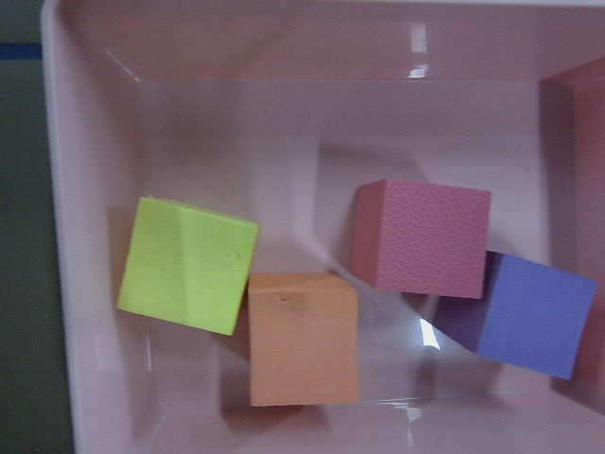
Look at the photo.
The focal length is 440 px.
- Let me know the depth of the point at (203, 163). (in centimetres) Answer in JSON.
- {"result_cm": 28.9}
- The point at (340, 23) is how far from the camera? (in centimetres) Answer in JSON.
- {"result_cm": 21.6}
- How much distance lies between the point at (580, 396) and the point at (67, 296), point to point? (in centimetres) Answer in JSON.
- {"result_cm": 33.4}
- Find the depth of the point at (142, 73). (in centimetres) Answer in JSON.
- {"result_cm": 27.3}
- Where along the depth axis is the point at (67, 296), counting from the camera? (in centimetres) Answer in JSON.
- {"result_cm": 18.9}
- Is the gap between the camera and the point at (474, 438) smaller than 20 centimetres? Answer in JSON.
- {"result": false}
